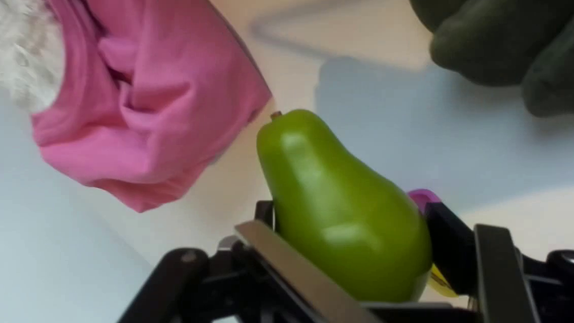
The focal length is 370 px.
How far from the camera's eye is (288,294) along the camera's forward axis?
0.089m

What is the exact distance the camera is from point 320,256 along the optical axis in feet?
0.439

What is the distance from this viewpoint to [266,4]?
0.236 m

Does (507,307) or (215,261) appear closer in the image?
(507,307)

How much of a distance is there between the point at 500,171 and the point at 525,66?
0.075 metres

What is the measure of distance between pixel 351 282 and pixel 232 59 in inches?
6.49

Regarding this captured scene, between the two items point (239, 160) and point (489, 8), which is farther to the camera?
point (239, 160)

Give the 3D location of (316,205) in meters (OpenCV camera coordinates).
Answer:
(0.011, 0.016, 0.138)

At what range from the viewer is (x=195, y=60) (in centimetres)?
22.8

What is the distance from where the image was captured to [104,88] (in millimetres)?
245

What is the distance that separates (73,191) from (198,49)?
448mm

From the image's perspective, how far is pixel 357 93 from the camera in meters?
0.238

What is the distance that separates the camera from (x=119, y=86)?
0.252 metres

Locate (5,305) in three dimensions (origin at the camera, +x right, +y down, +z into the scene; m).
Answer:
(-0.405, 0.208, 0.527)

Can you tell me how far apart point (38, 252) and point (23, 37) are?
0.413 meters

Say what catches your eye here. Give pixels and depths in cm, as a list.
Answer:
- glossy green pear (320, 176): 14.2 cm

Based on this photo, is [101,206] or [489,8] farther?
[101,206]

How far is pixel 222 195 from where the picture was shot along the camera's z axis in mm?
377
